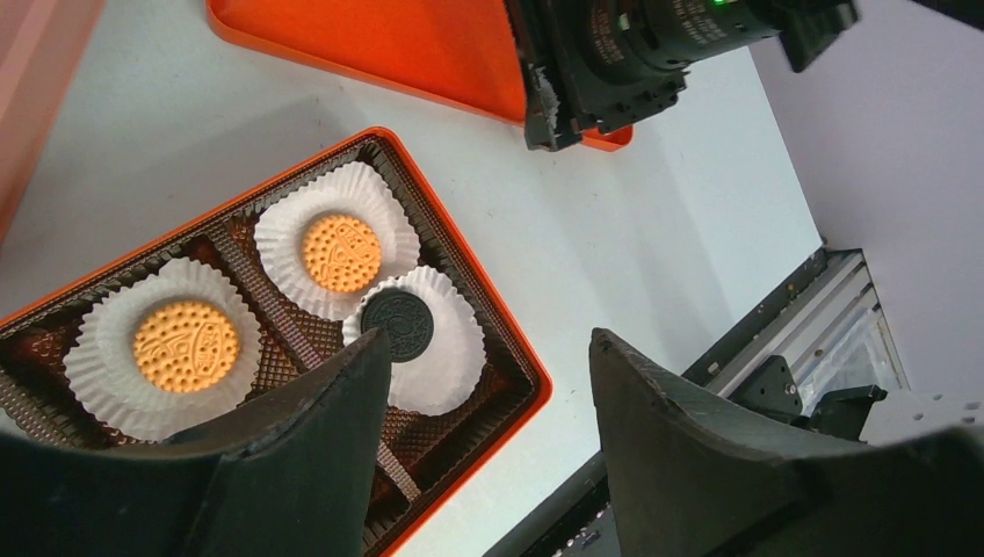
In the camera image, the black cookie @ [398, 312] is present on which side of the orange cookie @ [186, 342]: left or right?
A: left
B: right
B
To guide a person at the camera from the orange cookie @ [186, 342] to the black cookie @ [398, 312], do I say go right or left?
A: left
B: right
B
